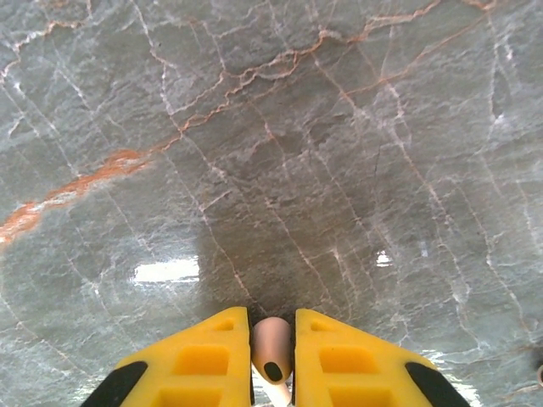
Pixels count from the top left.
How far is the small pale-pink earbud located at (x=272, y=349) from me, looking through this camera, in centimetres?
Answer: Approximately 8.6 centimetres
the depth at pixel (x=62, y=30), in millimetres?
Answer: Approximately 71 millimetres
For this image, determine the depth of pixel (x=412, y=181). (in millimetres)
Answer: Approximately 79 millimetres
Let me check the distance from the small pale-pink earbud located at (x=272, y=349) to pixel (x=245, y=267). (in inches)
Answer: Approximately 0.9 inches
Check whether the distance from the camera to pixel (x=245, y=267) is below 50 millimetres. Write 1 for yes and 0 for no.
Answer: 0
